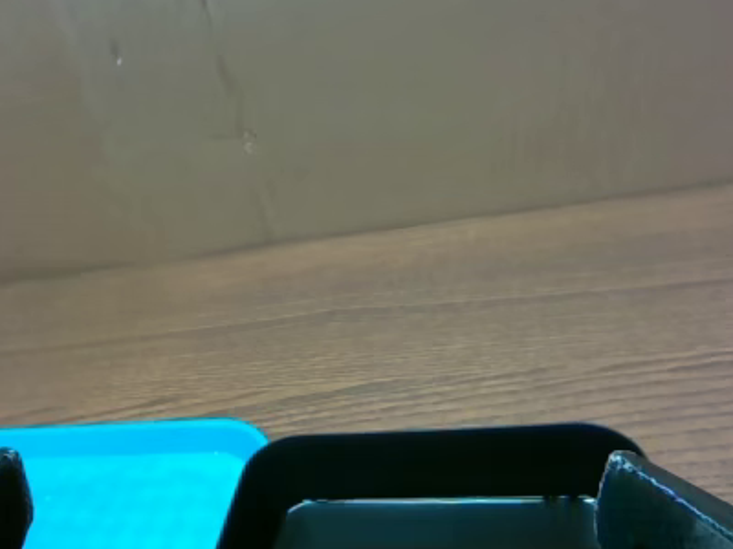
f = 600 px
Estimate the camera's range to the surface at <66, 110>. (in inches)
It's about 23.0 in away.
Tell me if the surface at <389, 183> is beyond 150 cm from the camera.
no
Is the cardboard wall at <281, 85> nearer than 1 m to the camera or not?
yes
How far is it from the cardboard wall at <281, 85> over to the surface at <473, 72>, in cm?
17.9 cm
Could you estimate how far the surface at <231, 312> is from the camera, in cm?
The depth is 53.5 cm.
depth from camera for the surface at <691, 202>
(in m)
0.575 m, roughly.
